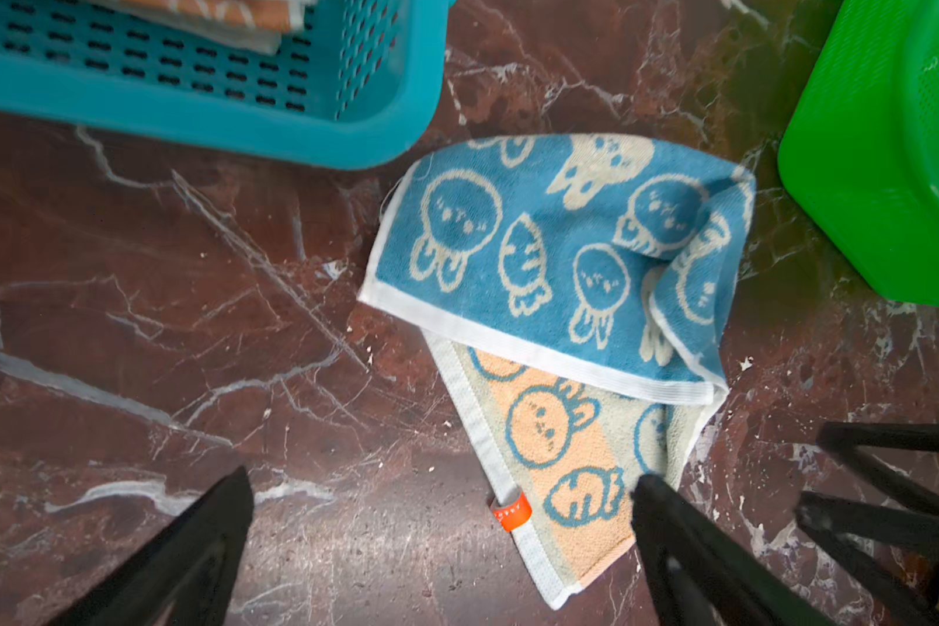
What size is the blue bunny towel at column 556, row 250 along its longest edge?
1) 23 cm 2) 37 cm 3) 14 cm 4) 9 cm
1) 23 cm
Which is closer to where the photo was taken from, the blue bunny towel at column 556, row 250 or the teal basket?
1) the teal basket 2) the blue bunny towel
1) the teal basket
